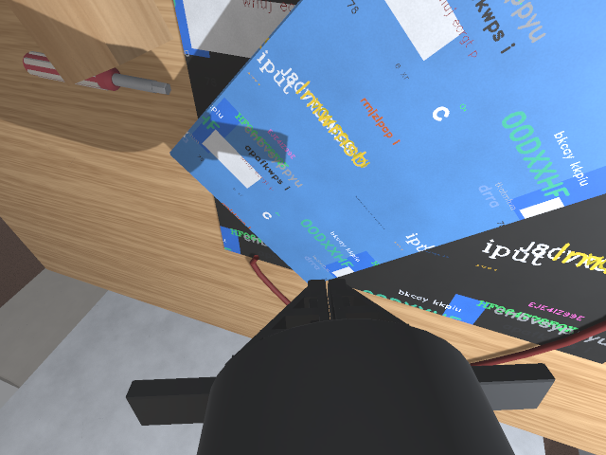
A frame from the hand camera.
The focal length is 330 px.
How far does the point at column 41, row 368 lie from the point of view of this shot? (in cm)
62.0

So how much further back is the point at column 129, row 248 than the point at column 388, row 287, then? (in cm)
12.3

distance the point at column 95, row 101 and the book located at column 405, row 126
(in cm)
24.8

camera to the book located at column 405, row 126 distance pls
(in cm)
16.4

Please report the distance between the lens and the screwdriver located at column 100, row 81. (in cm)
23.2

